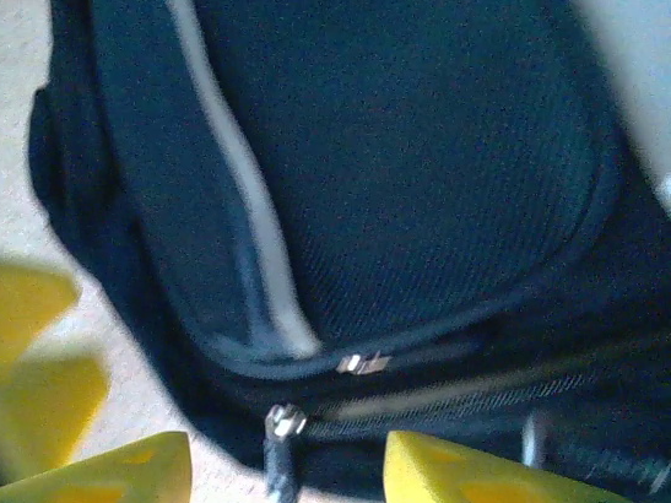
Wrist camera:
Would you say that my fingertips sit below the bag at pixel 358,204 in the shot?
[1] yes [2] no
[1] yes
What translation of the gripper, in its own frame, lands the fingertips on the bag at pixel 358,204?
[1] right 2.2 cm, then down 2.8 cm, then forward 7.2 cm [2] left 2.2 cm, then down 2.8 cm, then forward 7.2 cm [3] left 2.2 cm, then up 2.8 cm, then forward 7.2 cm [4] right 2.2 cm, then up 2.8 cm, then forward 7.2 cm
[4] right 2.2 cm, then up 2.8 cm, then forward 7.2 cm
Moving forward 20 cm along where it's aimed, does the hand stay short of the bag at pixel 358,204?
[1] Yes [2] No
[2] No
